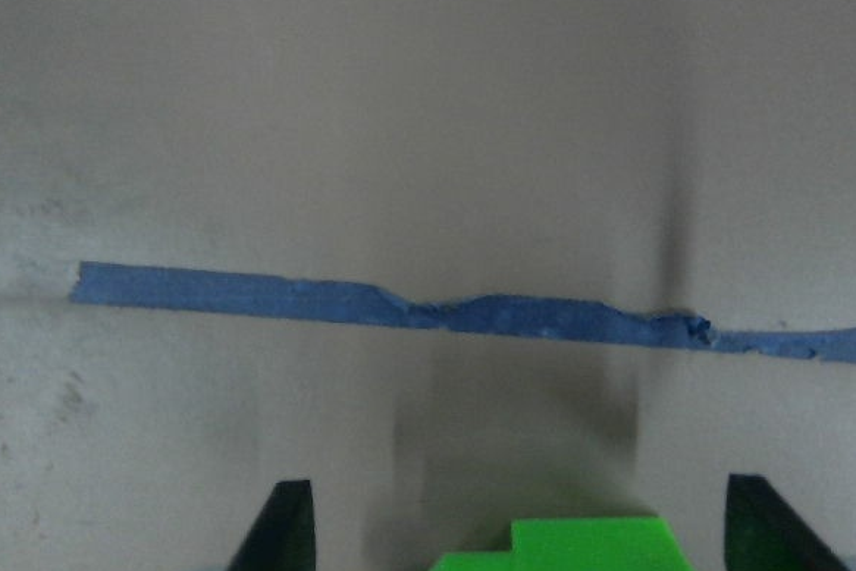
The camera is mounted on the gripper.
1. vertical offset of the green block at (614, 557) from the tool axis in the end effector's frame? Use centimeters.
0.8 centimeters down.
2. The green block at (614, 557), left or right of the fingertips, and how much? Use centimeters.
2.1 centimeters right.
